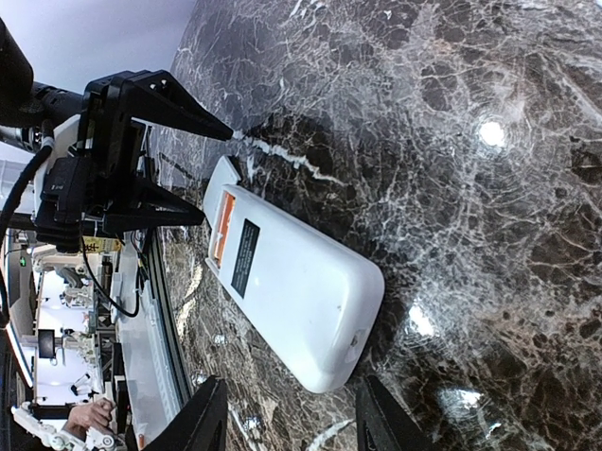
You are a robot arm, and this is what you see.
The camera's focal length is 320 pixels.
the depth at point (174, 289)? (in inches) around 12.7 in
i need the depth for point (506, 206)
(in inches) around 3.0 in
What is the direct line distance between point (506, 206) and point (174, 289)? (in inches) around 12.6 in
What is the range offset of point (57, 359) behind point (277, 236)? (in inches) around 93.0 in
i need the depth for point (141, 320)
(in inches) around 18.4 in
